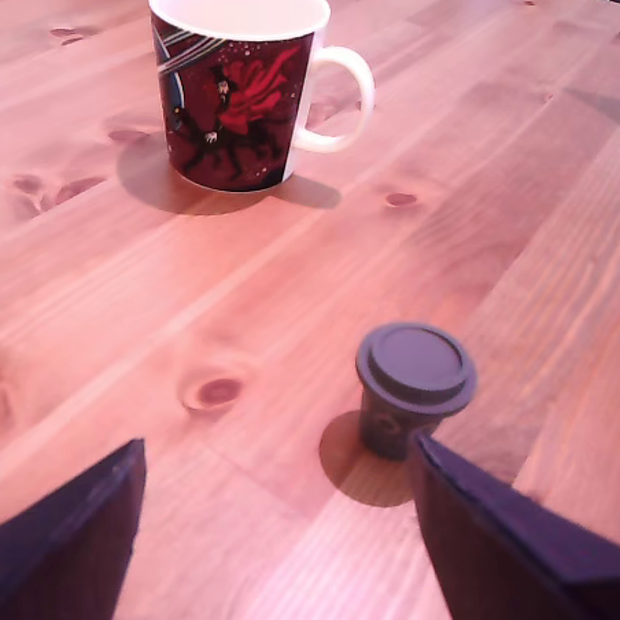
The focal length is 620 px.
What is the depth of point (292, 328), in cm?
25.1
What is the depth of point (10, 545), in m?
0.086
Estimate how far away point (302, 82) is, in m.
0.282
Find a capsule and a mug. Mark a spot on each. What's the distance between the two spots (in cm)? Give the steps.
Capsule: at (413, 390), depth ~ 17.9 cm
Mug: at (239, 85), depth ~ 27.0 cm
Difference across the image ~ 13.3 cm
Depth difference = 27.0 - 17.9 = 9.1 cm
Straight-line distance = sqrt(difference across the image**2 + depth difference**2) = sqrt(13.3**2 + 9.1**2) = 16.1 cm
